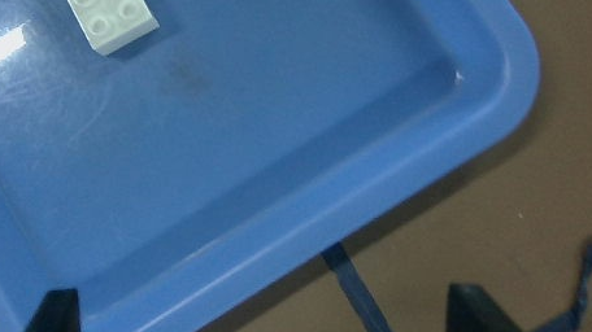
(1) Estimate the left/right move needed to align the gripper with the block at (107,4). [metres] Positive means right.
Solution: -0.064
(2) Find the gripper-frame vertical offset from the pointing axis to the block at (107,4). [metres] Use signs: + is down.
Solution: -0.084
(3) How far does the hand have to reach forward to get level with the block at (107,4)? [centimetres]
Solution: 13.1
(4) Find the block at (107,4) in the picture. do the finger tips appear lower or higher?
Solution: lower
